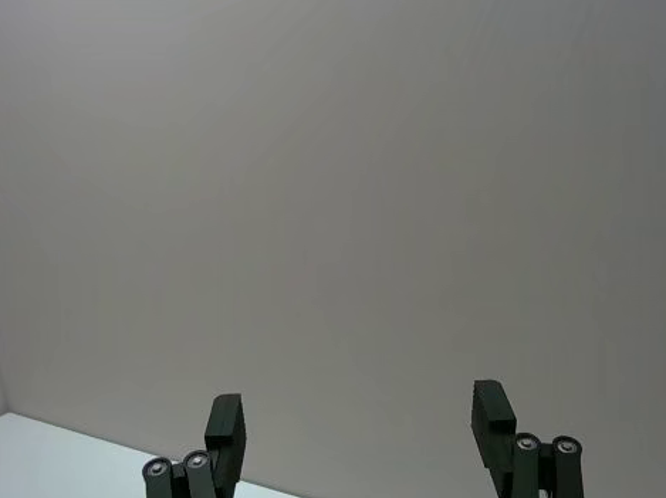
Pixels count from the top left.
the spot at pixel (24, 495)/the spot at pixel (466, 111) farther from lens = spot at pixel (24, 495)
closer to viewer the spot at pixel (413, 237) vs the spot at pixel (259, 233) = spot at pixel (413, 237)
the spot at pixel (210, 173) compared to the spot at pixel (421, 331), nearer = spot at pixel (421, 331)
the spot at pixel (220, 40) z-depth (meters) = 0.471
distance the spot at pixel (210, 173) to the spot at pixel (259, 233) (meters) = 0.072
